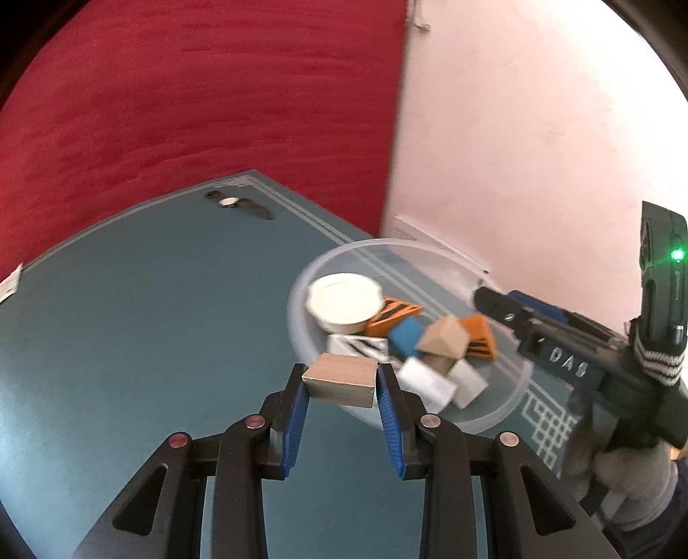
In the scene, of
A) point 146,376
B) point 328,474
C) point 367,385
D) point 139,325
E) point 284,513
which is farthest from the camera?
point 139,325

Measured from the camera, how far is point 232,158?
20.45 inches

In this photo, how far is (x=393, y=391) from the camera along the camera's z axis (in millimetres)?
98

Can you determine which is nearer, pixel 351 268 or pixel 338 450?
pixel 338 450

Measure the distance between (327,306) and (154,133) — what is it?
54.1cm

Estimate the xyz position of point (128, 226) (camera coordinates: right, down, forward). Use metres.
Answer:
(-0.395, -0.137, 0.349)

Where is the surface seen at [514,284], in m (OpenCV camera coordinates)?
(0.511, -0.053, 0.681)

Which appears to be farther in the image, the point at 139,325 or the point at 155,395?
the point at 139,325

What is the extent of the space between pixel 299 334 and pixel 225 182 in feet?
1.571

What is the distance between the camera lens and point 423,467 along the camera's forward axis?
0.066 meters

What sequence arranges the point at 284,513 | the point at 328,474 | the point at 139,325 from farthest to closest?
1. the point at 139,325
2. the point at 328,474
3. the point at 284,513

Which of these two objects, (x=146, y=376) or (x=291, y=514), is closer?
(x=291, y=514)

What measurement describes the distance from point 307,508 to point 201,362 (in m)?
0.144

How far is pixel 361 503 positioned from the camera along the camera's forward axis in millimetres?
137

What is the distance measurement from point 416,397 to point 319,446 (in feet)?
0.335

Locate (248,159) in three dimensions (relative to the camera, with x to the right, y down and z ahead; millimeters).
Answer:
(-233, -344, 546)

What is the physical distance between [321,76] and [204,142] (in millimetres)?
345

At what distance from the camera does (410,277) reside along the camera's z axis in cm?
31.3

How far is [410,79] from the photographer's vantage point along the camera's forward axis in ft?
2.095

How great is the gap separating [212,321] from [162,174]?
447 mm

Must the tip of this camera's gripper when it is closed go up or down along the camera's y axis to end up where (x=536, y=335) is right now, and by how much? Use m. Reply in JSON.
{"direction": "up", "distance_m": 0.019}

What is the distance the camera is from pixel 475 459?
0.064 metres

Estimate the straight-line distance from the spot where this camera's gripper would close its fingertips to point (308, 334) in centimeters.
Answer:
7.3

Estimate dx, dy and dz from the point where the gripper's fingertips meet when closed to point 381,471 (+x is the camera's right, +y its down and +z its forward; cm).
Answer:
(2.5, 8.2, 2.4)

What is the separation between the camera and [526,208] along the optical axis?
0.568m

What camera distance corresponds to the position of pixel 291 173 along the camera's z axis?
643mm

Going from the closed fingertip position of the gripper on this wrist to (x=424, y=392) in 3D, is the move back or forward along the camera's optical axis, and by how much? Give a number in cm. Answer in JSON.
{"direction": "forward", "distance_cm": 4.3}
